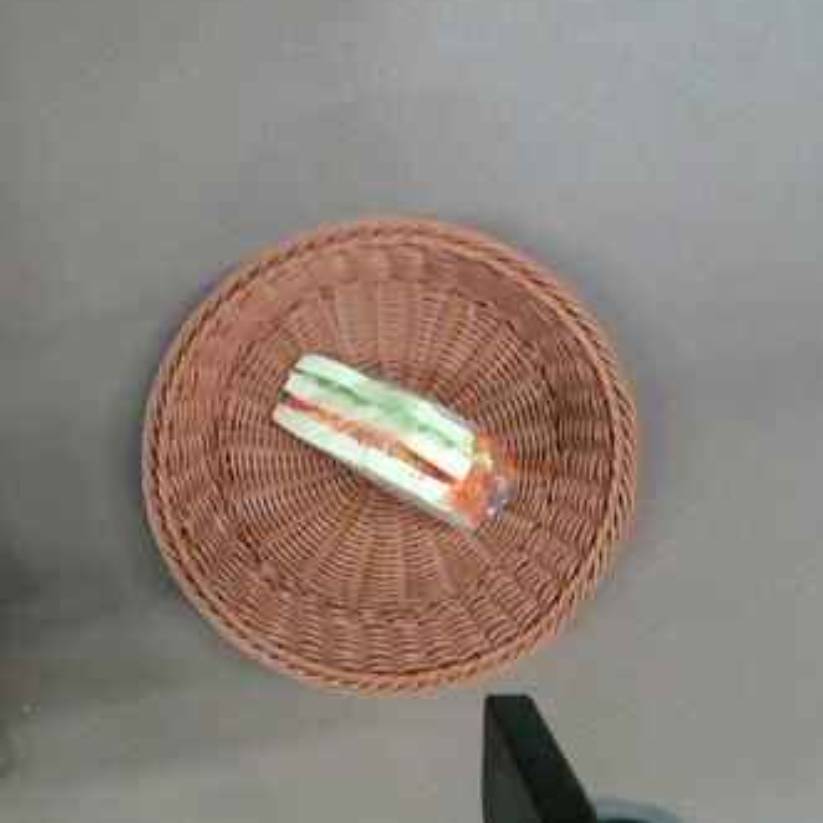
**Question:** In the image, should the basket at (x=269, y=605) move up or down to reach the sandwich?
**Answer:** up

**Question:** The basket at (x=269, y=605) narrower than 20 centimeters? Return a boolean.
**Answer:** false

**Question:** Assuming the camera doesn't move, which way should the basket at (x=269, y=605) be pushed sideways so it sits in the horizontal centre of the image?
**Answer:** right

